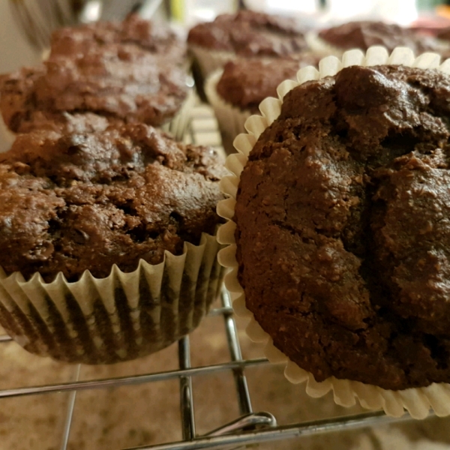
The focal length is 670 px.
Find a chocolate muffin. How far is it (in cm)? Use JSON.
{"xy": [376, 37], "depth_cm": 33.2}
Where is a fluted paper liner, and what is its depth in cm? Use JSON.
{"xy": [225, 112], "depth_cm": 29.4}
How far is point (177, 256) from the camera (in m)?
0.212
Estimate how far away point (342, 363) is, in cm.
19.5
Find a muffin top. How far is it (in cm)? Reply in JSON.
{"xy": [118, 35], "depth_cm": 32.3}
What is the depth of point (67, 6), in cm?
37.4
